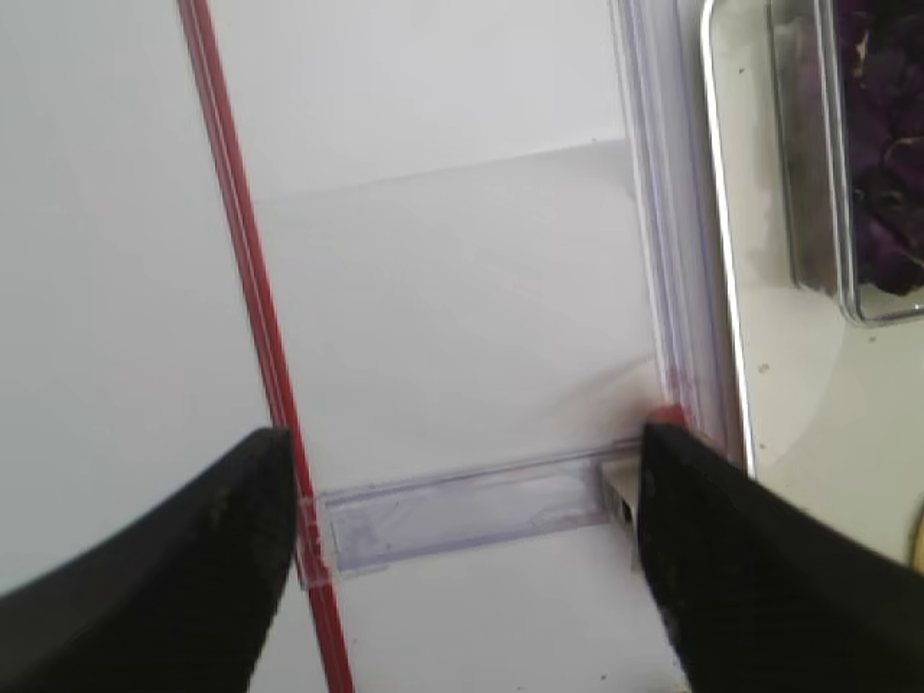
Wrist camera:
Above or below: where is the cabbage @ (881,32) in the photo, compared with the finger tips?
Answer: above
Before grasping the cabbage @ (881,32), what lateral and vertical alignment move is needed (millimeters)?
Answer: right: 152 / up: 71
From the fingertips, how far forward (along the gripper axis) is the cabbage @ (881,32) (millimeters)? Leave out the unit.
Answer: 174
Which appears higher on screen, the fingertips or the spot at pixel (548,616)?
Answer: the fingertips
